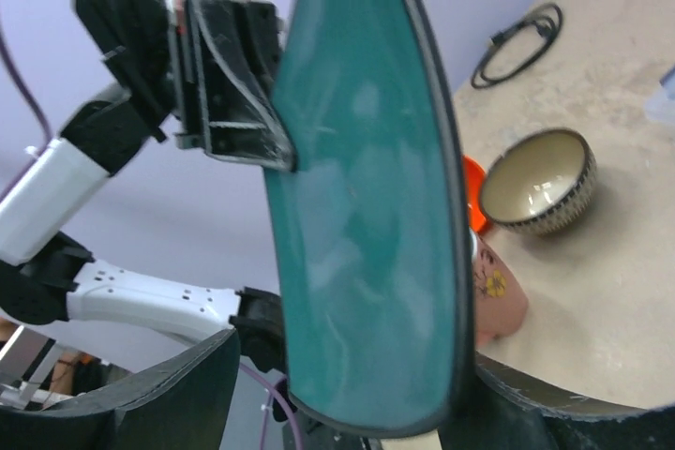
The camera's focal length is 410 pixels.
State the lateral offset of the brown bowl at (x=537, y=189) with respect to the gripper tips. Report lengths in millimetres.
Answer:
224 right
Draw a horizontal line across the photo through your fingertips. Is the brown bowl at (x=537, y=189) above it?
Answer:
yes
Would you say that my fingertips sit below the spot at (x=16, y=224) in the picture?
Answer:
yes
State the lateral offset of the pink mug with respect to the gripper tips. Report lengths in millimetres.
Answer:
148 right
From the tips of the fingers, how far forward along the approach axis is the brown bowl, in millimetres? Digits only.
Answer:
262
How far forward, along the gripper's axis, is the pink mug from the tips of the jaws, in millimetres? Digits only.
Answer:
132
